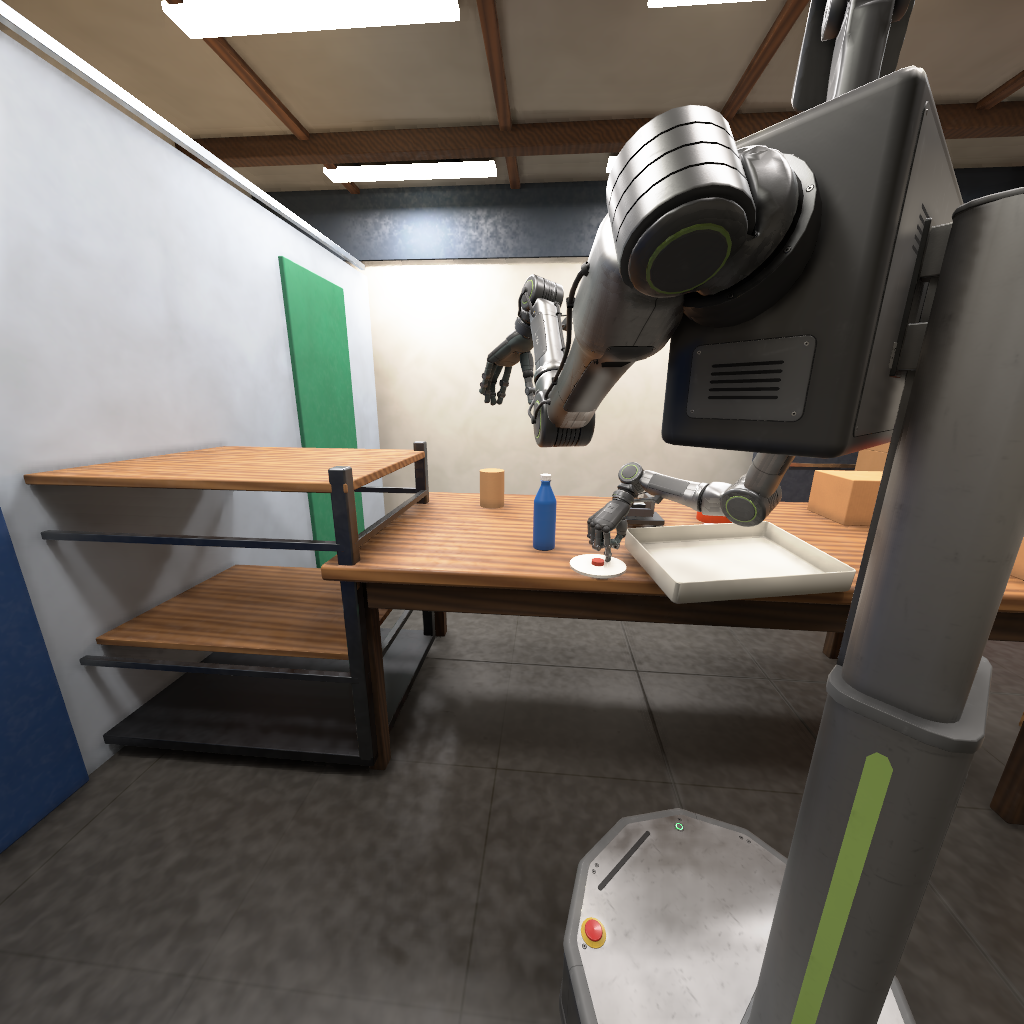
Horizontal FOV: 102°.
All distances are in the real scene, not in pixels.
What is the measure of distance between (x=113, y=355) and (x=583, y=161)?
131.81 inches

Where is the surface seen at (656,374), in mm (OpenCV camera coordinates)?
(1332, -1267, 3809)

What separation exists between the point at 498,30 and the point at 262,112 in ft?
5.473

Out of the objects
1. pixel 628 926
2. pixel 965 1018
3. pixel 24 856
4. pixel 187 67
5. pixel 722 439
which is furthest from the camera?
pixel 187 67

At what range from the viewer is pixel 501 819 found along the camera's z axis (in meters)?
1.268

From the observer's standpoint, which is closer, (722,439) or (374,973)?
(722,439)

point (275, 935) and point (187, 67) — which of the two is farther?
point (187, 67)

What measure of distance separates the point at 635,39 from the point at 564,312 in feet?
5.776

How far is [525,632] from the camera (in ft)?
7.505

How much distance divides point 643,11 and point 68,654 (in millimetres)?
3519

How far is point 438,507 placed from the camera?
182.7 cm

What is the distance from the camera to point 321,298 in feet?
8.763

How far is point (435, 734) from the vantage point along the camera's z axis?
1587 mm

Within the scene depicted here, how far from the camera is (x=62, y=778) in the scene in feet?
4.266

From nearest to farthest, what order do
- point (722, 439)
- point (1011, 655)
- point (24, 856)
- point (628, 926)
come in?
point (722, 439) < point (628, 926) < point (24, 856) < point (1011, 655)

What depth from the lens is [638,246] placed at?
0.338 m

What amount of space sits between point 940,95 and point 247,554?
473.7cm

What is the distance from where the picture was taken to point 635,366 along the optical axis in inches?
149.88

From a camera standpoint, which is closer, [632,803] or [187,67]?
[632,803]

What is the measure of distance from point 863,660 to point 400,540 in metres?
1.218

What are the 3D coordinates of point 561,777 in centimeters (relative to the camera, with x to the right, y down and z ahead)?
(16.9, 90.6, 141.1)

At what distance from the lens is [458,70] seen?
2.291 m

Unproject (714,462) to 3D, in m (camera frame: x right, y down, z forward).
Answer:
(1.944, -0.475, 3.968)
